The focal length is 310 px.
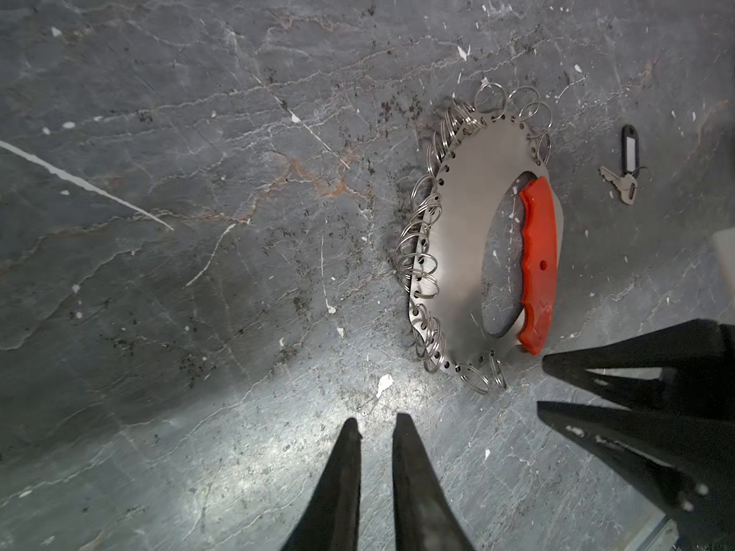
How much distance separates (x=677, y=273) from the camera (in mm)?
306

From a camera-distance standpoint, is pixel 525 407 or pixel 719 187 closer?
pixel 525 407

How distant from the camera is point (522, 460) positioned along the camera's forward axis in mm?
216

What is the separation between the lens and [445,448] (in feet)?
0.63

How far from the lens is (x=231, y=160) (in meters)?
0.15

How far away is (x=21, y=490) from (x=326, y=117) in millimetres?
189

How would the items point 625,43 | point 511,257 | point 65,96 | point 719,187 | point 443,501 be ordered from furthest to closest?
point 719,187 → point 625,43 → point 511,257 → point 65,96 → point 443,501

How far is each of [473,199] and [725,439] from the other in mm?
153

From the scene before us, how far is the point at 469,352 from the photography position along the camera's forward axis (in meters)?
0.20

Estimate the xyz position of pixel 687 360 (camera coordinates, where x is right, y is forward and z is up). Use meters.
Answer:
(0.153, 0.143, -0.038)

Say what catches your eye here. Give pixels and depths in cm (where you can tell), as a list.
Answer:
- keyring [459, 229]
- keys [624, 164]: 27.1 cm
- red segment [539, 260]: 21.4 cm

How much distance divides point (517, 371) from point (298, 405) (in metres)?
0.15

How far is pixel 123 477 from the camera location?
0.430 ft

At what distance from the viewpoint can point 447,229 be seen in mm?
193

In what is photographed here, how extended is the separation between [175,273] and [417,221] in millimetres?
127

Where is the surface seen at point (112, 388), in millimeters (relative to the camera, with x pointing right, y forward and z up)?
(-102, 129, -42)

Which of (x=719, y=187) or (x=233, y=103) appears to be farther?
(x=719, y=187)

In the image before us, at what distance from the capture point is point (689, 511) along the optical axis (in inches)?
5.58
